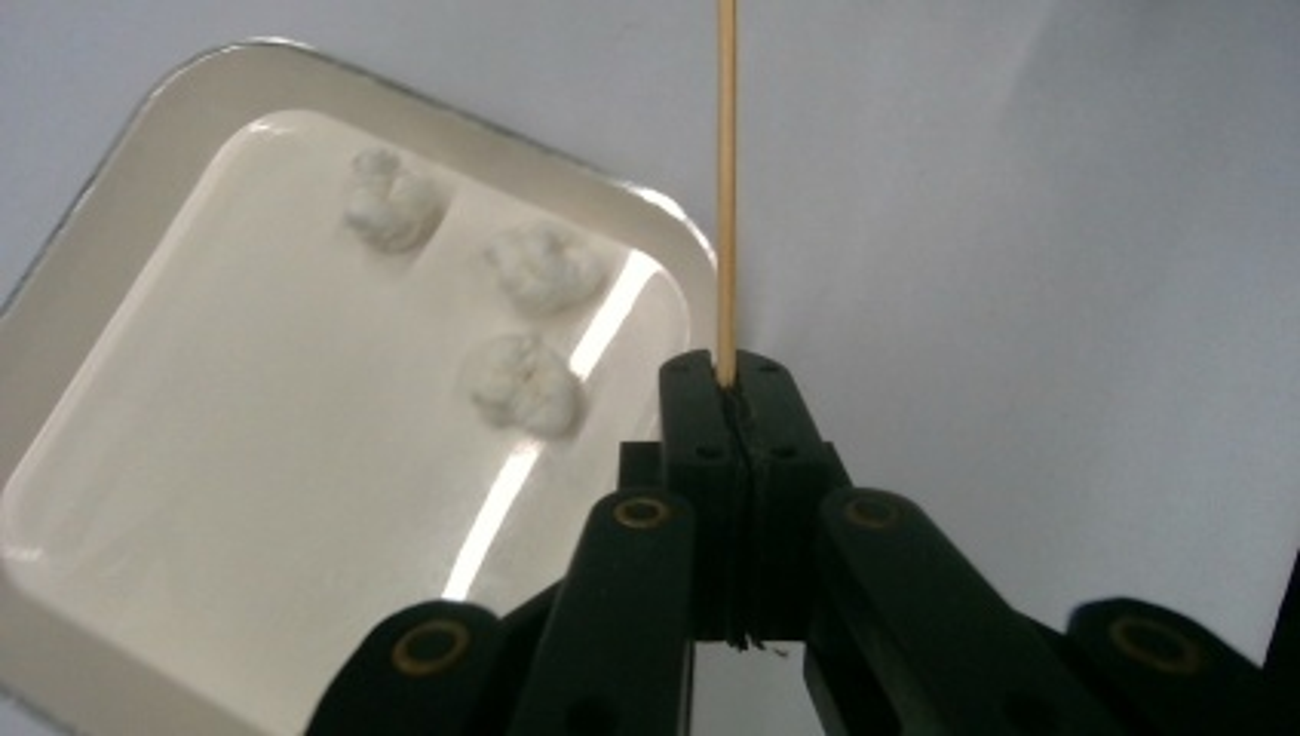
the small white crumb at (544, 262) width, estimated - 2.0 centimeters
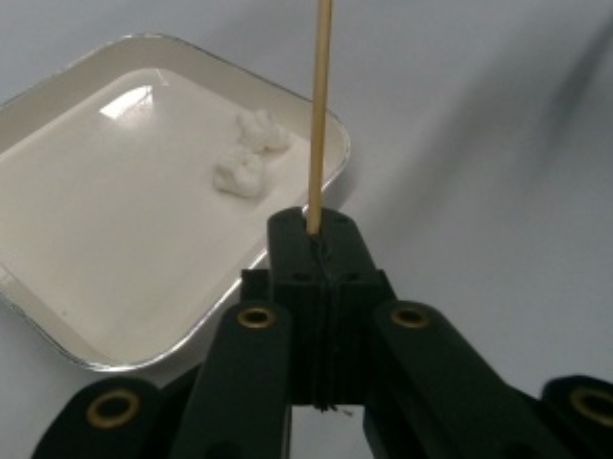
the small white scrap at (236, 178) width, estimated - 2.1 centimeters
